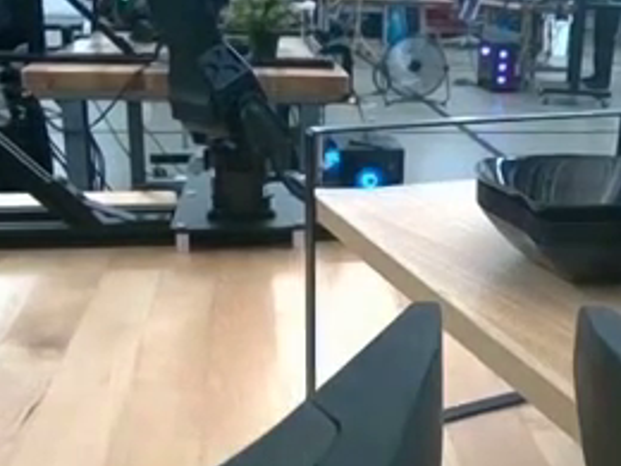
**Question:** Please report the distance between the lens and the point at column 75, row 209.
a. 85.0 cm
b. 295.9 cm
c. 158.6 cm
d. 45.5 cm
**Answer:** a

**Question:** Please report the distance between the lens and the point at column 218, row 424.
a. 51.5 cm
b. 260.3 cm
c. 88.3 cm
d. 151.6 cm
**Answer:** a

**Question:** Please report the distance between the lens and the point at column 125, row 323.
a. 35.6 cm
b. 66.3 cm
**Answer:** b

**Question:** Please report the distance between the lens and the point at column 340, row 311.
a. 127.4 cm
b. 65.1 cm
c. 33.3 cm
**Answer:** b

